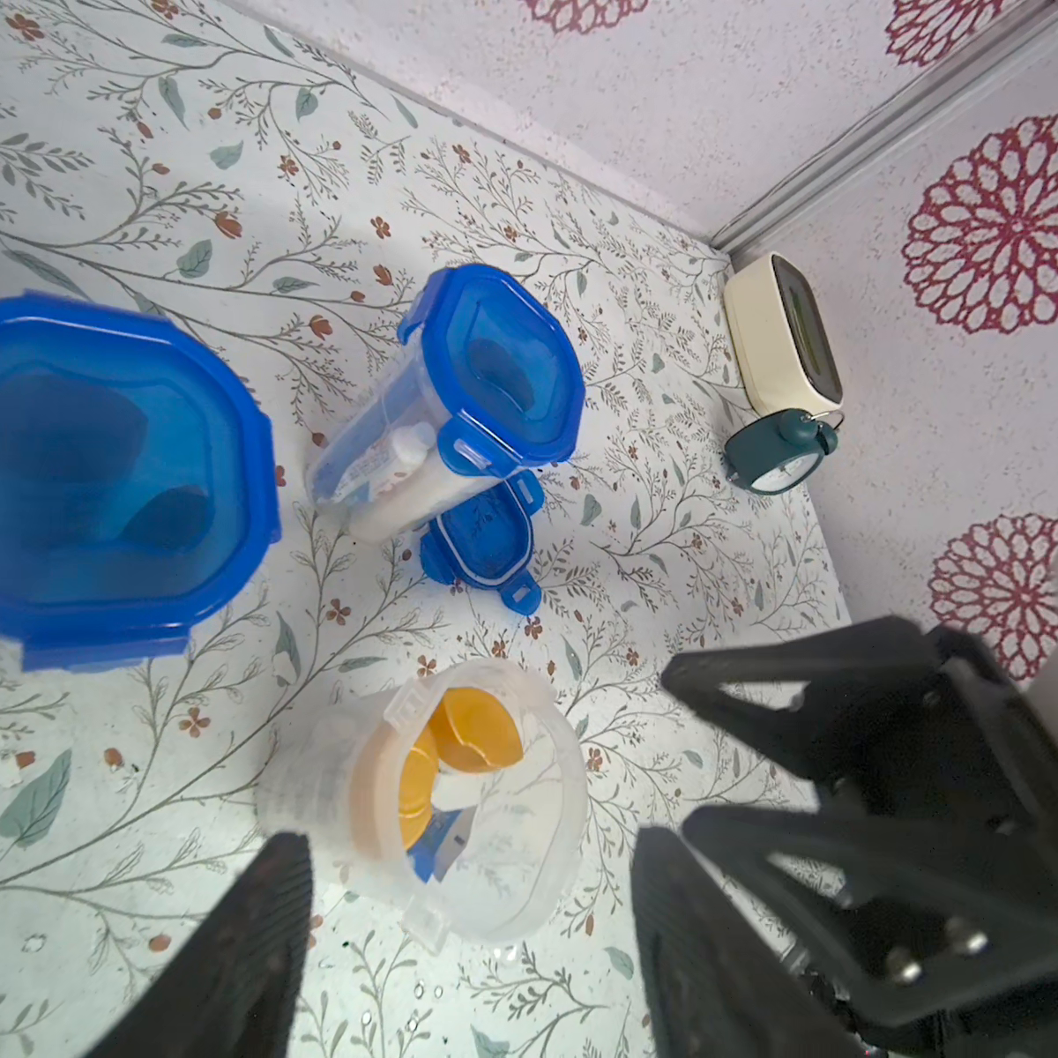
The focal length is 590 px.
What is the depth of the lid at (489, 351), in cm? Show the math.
Actual size ≈ 8.2 cm
Edge pixels: (458, 267), (532, 465)
Size in pixels = √((532 − 458)² + (465 − 267)²) = 211 px
Depth = focal length × actual size ÷ size in pixels = 590 × 8.2 ÷ 211 = 22.9 cm
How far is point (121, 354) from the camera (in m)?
0.162
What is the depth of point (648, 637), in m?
0.465
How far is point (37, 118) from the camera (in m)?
0.299
